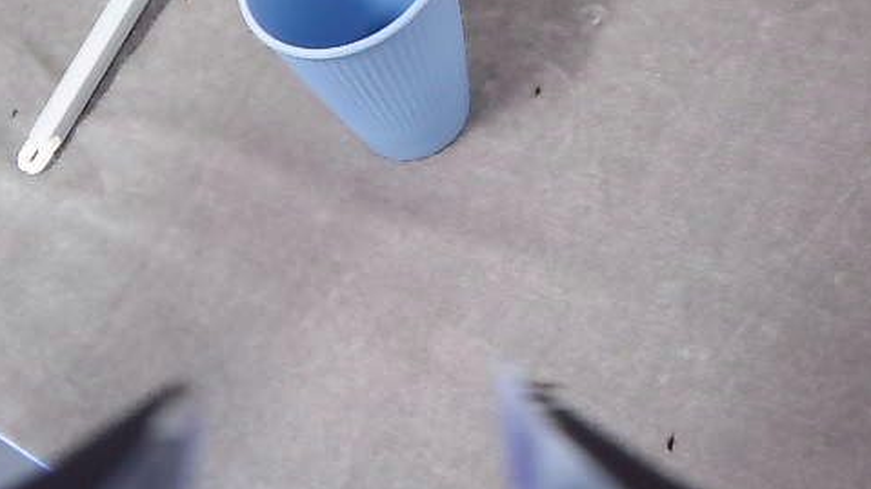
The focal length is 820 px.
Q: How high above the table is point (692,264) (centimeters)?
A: Relative to the table, the height of point (692,264) is 0.0 centimetres.
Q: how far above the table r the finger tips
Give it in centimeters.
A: To bring its tips level with the table, the hand must descend 20.5 centimetres.
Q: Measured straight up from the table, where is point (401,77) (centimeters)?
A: Relative to the table, the height of point (401,77) is 7.7 centimetres.
